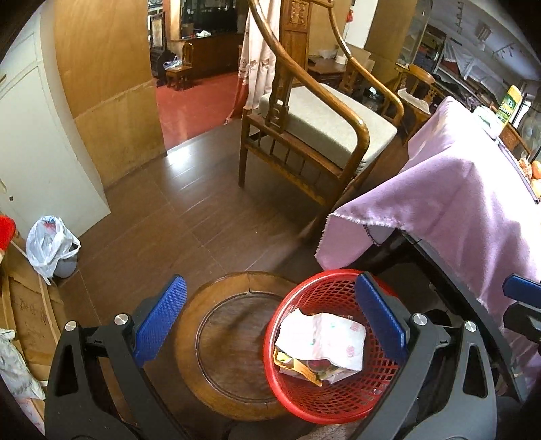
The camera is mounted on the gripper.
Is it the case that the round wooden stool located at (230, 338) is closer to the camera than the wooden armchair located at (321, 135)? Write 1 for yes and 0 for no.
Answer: 1
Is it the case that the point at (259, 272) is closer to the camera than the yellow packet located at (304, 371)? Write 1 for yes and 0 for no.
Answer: 0
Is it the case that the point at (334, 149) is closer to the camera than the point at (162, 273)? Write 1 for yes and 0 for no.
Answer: 1
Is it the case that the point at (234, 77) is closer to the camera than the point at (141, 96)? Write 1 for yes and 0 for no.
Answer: 0
